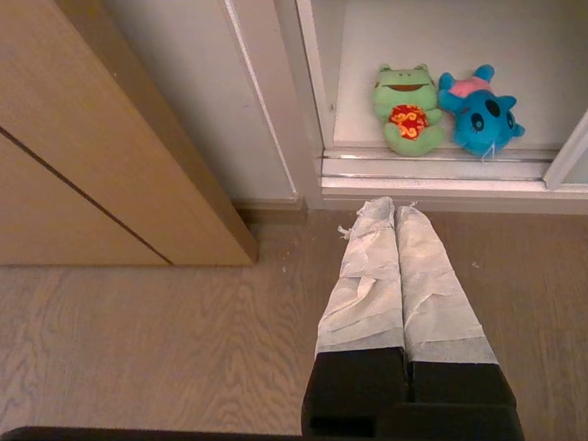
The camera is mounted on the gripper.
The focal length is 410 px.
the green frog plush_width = 11.3 cm.
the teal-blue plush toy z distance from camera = 69.0 cm.
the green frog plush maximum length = 16.7 cm.
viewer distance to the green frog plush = 73.6 cm.
